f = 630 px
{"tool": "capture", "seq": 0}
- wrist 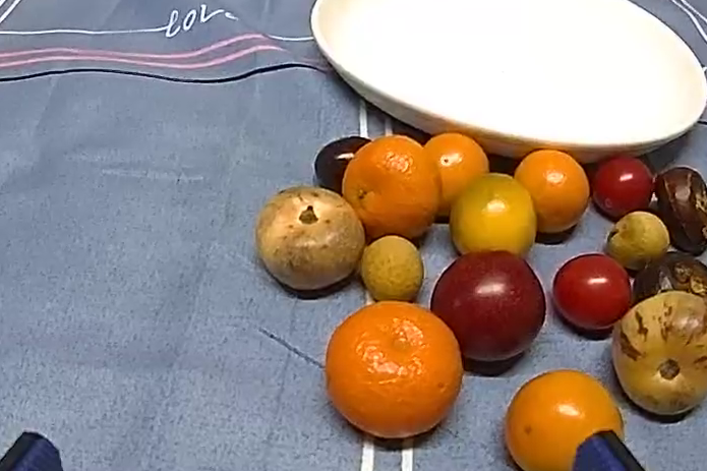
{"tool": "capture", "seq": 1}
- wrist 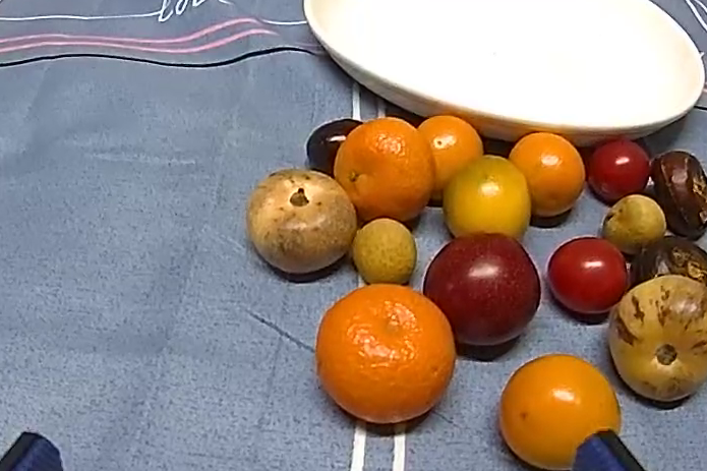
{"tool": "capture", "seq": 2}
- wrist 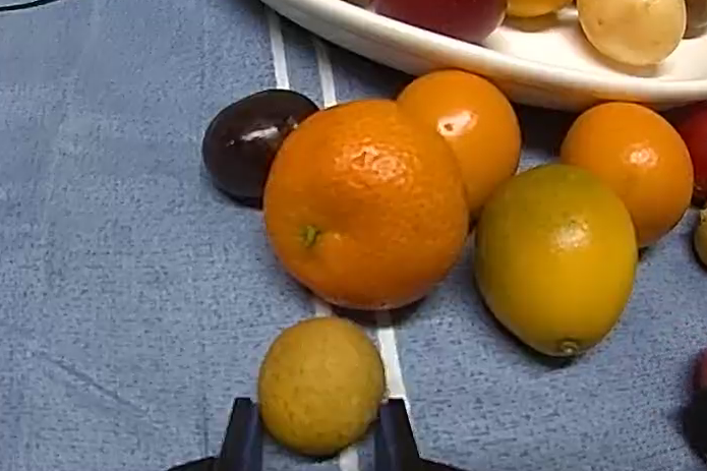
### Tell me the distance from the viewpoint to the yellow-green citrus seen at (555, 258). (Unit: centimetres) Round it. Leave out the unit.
12

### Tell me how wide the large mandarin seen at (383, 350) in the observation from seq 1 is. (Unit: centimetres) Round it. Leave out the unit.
4

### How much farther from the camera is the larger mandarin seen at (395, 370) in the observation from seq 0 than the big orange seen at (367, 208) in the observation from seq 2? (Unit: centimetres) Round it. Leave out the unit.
7

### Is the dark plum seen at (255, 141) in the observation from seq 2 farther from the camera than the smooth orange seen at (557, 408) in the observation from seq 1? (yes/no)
No

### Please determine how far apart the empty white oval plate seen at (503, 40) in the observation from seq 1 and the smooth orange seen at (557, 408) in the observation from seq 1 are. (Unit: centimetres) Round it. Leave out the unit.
28

